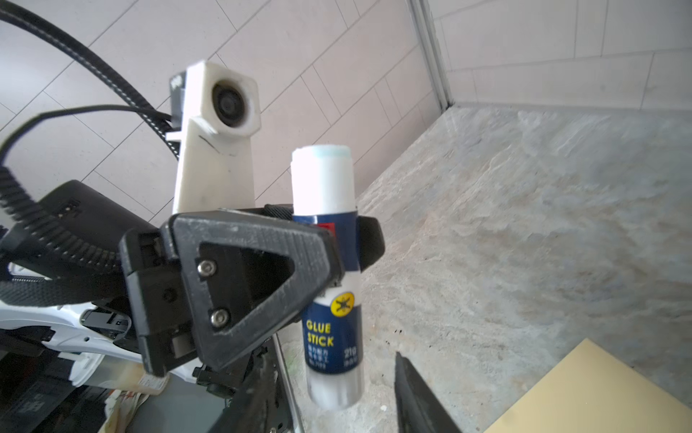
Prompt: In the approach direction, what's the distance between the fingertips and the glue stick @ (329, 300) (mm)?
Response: about 5 mm

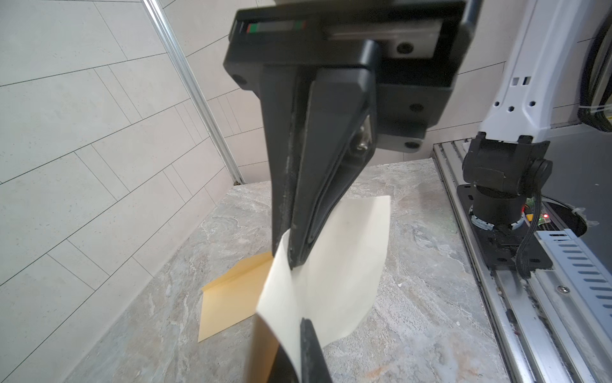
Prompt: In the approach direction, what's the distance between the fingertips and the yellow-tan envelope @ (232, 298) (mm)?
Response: about 251 mm

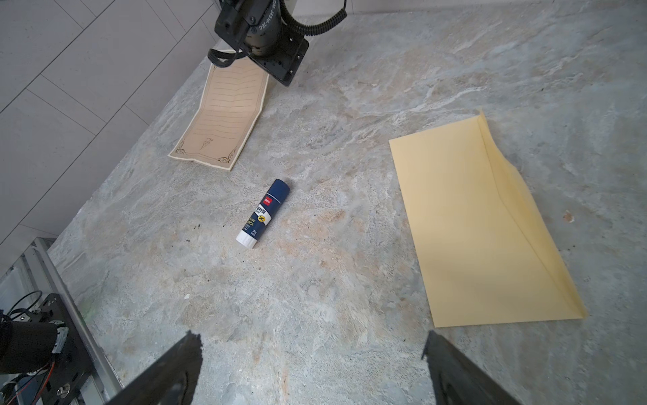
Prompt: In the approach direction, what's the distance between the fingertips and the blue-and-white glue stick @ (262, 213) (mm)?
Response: about 215 mm

